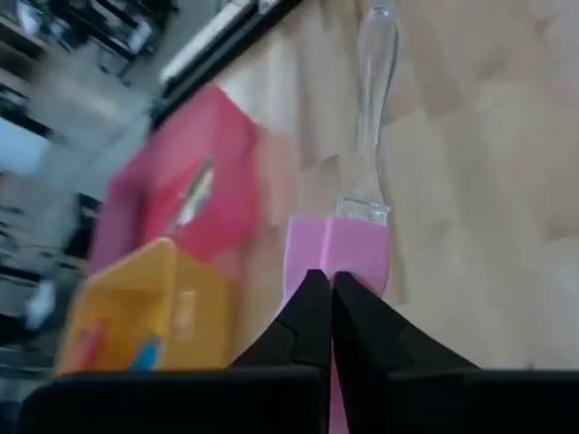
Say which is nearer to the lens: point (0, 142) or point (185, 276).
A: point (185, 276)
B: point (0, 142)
A
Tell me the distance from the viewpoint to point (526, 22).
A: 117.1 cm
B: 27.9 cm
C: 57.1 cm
B
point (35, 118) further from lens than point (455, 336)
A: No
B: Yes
B
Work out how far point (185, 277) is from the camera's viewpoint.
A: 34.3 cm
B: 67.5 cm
A
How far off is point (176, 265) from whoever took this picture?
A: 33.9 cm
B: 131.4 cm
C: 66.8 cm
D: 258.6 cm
A
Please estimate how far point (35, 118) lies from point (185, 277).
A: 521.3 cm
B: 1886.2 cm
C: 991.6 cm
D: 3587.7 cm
A
